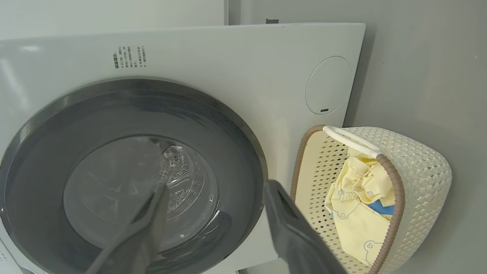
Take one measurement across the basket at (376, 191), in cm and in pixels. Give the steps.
Real size ≈ 23.7 cm
Endpoints: (326, 126), (418, 245)
Size in pixels = √((418 - 326)² + (245 - 126)²) = 150 px
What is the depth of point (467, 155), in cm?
34.4
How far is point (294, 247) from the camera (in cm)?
8.2
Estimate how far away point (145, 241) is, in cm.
8.2
